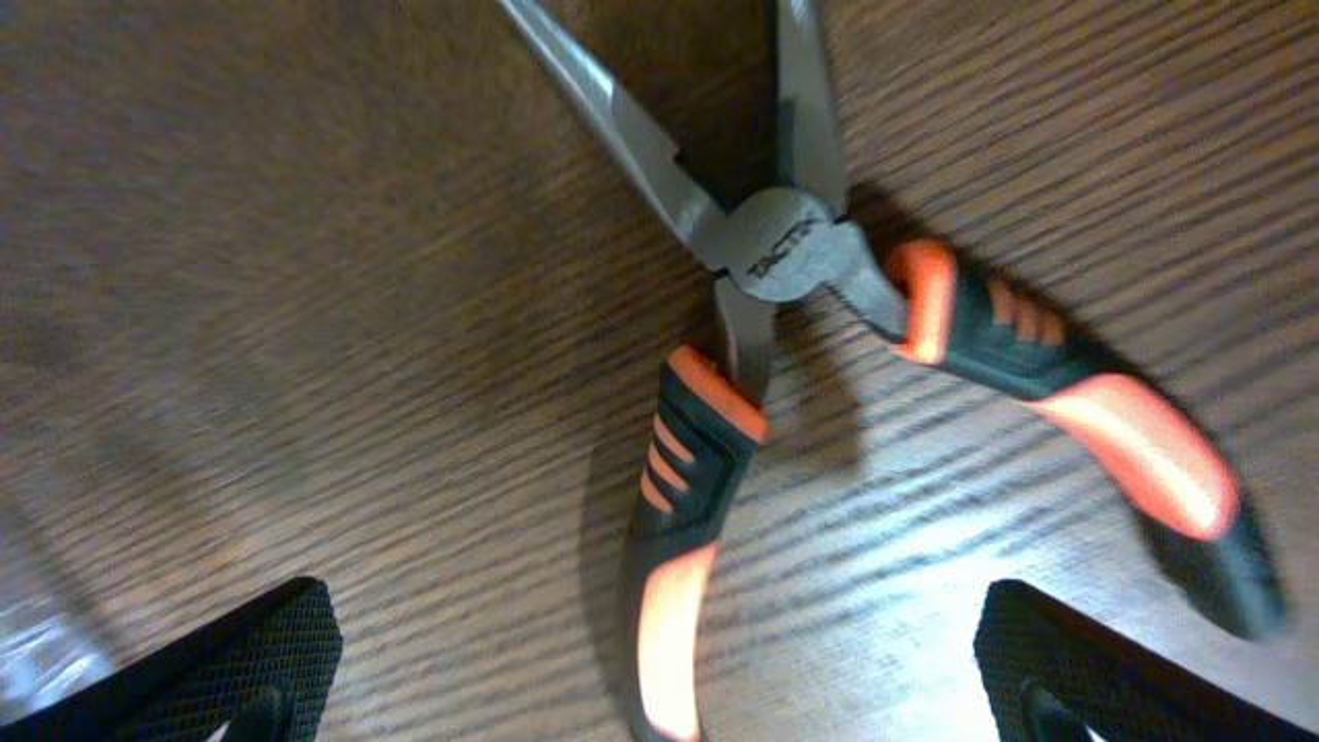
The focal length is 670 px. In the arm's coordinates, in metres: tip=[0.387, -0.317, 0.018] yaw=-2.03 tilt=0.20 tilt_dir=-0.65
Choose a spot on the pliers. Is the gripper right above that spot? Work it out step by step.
Pliers: pixel (780, 246)
Spot straight below the gripper: (650, 580)
Offset right in the image ≈ 0.018 m
Offset up in the image ≈ 0.050 m
Image right, in the arm's axes = (cos(yaw), sin(yaw)) = (cos(-2.03), sin(-2.03)) = (-0.443, -0.896)
Image up, in the arm's axes = (-sin(yaw), cos(yaw)) = (0.896, -0.443)
Move = offset right × image right + offset up × image up = 0.018 × (-0.443, -0.896) + 0.050 × (0.896, -0.443) = (0.037, -0.038) m
Goal = tip + move = (0.387, -0.317) + (0.037, -0.038) = (0.424, -0.355) m
Distance to move = √(0.037² + (-0.038)²) = 0.053 m
Lined up (within 0.02 m)? 0.053 ≥ 0.02, so no
